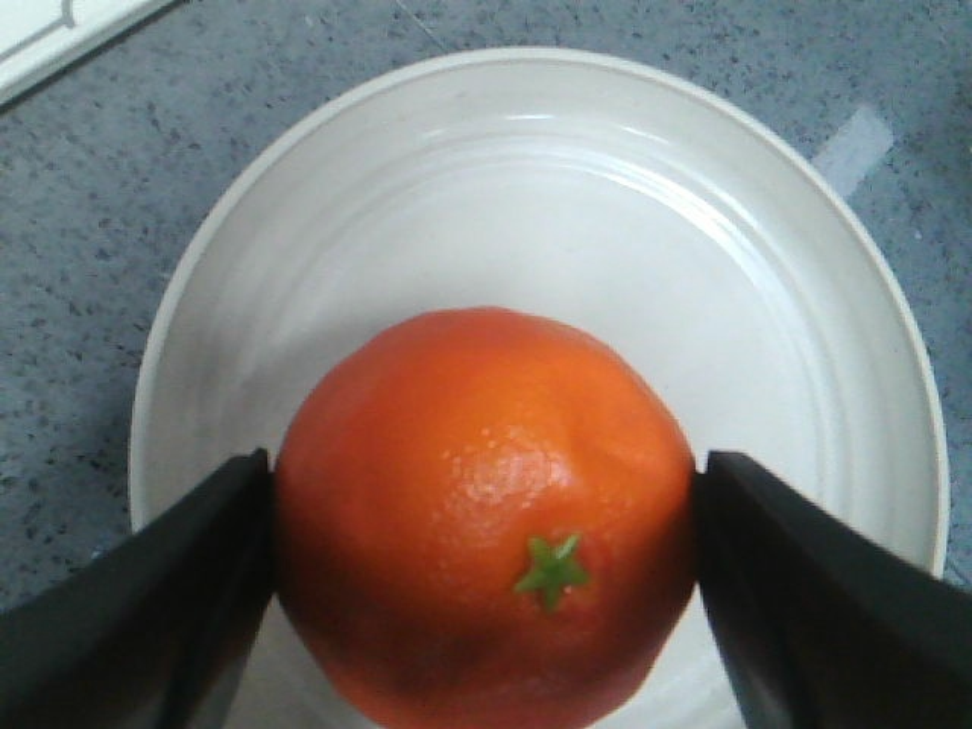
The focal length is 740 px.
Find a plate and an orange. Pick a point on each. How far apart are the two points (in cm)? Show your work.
Plate: pixel (579, 189), depth: about 21.1 cm
Orange: pixel (483, 530), depth: about 9.1 cm
Offset in the image plane: about 7.0 cm
Depth offset = 21.1 - 9.1 = 12.0 cm
Distance = sqrt(offset in the image plane^2 + depth offset^2) = sqrt(7.0^2 + 12.0^2) = 13.9 cm
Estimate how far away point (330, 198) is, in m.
0.18
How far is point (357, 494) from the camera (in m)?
0.10
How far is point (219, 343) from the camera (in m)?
0.17
